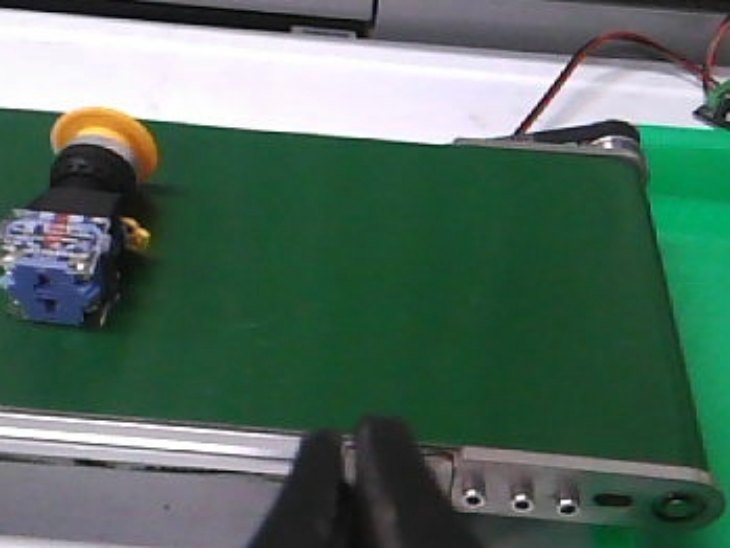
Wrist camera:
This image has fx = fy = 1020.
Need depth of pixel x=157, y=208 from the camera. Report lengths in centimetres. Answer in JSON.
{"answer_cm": 36.3}
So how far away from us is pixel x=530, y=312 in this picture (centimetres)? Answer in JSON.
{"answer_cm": 33.7}
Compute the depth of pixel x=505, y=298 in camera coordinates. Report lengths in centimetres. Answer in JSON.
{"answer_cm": 34.1}
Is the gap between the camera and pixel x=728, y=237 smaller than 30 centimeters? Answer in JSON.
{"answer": false}
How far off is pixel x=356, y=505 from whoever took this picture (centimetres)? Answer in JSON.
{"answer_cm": 9.5}
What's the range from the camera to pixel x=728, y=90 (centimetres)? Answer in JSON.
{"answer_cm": 50.0}
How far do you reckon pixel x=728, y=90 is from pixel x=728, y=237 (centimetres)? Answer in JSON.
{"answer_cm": 9.0}
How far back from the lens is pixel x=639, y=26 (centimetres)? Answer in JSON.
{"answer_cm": 52.4}
